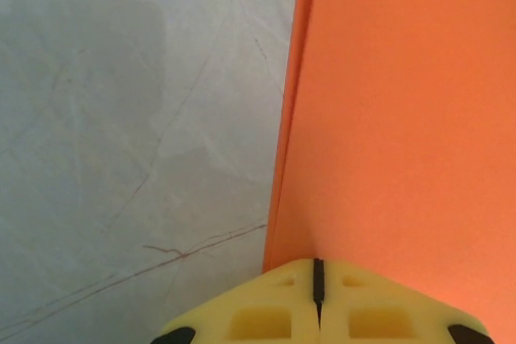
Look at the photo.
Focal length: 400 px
From the tips of the fingers, how far is it to the paper seen at <434, 89>?
a: 5.5 centimeters b: 3.7 centimeters
Answer: a
